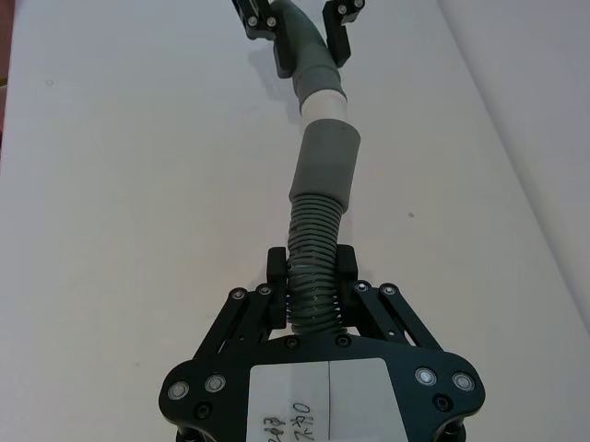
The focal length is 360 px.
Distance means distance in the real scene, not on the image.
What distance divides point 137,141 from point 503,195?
1.123ft

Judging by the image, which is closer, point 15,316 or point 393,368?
point 393,368

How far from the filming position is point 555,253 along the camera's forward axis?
340 millimetres

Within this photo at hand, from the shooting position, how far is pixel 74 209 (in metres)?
0.272

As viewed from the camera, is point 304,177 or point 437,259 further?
point 437,259

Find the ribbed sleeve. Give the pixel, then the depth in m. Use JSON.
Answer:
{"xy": [322, 183], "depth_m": 0.169}

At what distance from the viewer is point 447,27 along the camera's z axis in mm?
428

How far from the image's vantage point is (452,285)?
1.006ft

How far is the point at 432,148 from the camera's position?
356mm

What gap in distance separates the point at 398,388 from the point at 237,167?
0.240 meters

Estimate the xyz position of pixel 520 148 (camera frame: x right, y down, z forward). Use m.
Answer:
(0.237, -0.077, 0.381)

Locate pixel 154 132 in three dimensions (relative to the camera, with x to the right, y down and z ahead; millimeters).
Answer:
(-121, -76, 307)

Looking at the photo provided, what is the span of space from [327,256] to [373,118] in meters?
0.233

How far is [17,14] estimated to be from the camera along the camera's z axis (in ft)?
1.061

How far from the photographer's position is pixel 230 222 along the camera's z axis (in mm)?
291

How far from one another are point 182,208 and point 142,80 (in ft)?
0.430

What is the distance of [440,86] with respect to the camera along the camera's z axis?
0.390 metres

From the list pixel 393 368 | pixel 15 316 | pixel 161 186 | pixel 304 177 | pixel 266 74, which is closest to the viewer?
pixel 393 368
